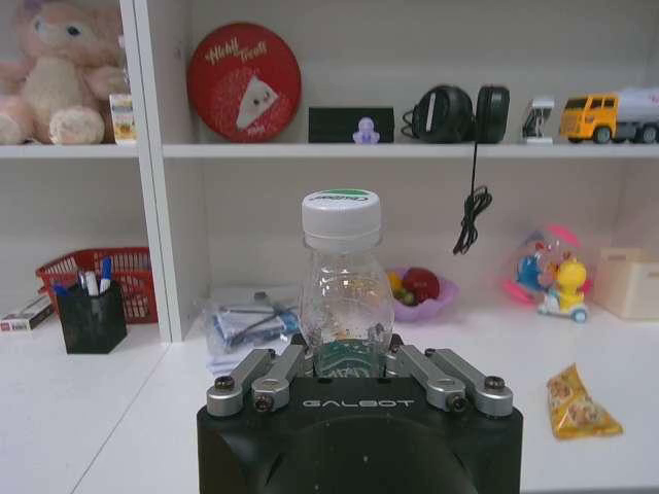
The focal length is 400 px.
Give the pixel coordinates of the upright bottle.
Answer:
(342,289)

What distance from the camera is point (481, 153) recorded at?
25.84 inches

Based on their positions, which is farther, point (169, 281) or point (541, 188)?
point (541, 188)

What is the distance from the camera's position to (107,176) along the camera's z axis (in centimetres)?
86.9

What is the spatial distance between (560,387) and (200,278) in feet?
2.19

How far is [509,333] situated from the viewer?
2.476 feet

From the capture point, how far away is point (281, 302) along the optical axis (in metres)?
0.83

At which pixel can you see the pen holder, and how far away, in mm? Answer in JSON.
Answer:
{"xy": [91, 312], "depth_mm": 660}

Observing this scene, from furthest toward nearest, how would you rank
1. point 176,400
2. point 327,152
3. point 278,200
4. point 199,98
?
point 278,200 > point 199,98 > point 327,152 > point 176,400

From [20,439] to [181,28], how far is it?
2.279 feet

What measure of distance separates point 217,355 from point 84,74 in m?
0.57

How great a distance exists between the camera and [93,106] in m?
0.74

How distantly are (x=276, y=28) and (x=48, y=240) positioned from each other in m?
0.68

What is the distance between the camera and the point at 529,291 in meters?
0.86

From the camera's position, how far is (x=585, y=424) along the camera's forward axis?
494mm

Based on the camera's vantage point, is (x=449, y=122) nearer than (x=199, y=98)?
Yes

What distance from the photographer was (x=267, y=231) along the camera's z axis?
91.8cm

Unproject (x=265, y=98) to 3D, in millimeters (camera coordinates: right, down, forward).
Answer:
(-114, -291, 766)

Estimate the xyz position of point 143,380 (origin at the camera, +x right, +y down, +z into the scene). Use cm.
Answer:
(-27.6, 19.8, 61.1)

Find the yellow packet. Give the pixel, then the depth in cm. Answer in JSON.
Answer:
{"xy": [579, 404], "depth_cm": 49.6}
